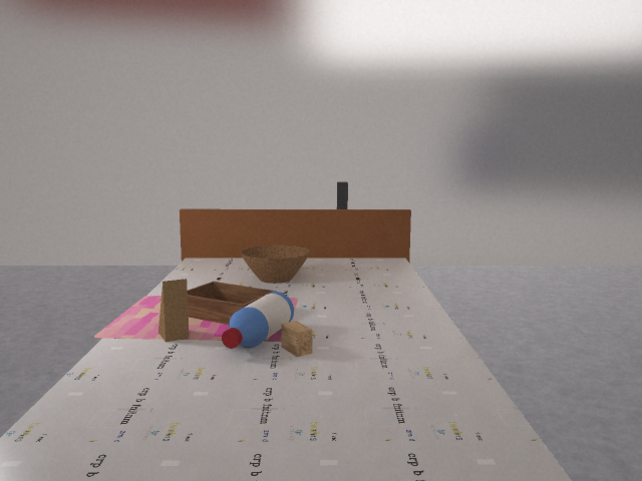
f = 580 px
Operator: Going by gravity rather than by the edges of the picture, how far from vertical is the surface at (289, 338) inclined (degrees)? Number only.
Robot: 0
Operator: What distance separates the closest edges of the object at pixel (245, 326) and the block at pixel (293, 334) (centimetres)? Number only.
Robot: 1.9
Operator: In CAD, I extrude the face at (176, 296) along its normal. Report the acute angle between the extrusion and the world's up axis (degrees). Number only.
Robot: 90
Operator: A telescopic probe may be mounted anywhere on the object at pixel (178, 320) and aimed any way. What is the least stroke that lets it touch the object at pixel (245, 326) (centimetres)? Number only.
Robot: 8.1
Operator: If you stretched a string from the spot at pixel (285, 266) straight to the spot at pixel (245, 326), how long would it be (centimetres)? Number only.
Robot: 41.9
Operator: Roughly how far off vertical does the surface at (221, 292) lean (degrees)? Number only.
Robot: 0
